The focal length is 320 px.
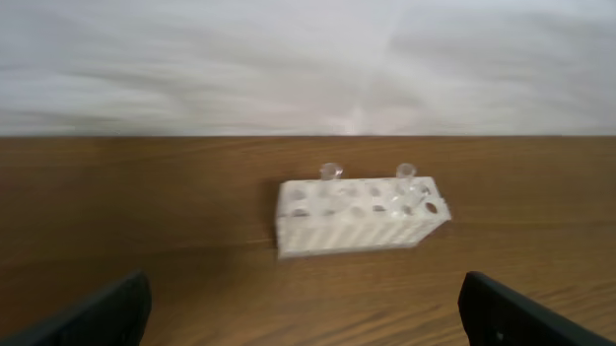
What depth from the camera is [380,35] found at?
0.366m

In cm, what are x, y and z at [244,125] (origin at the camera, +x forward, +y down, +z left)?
(45.3, -6.7, 9.0)

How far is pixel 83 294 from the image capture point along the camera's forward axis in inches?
12.70

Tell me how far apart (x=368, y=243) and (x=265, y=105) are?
0.222 metres

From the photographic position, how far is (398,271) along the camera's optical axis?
39.8 centimetres

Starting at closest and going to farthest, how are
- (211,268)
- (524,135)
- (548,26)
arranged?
1. (211,268)
2. (548,26)
3. (524,135)

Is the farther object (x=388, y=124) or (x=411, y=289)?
(x=388, y=124)

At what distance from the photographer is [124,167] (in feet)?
1.347

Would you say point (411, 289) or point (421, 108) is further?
point (421, 108)

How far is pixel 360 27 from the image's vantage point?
1.158ft

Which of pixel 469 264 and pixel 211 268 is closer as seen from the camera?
pixel 211 268

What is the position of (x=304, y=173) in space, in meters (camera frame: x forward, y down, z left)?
(0.454, 0.000, 0.006)

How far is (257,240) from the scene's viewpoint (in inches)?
15.34

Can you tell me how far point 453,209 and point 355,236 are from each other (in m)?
0.188

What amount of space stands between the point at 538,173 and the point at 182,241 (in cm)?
56.2

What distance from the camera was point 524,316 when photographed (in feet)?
0.225

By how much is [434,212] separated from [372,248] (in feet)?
0.292

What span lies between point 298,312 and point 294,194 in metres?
0.134

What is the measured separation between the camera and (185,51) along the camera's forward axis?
0.343 meters

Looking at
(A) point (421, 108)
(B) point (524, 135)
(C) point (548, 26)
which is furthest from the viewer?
(B) point (524, 135)

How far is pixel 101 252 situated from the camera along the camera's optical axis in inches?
13.69

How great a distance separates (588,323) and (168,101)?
1.950 feet

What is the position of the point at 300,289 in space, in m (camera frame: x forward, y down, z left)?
(0.366, 0.133, 0.009)
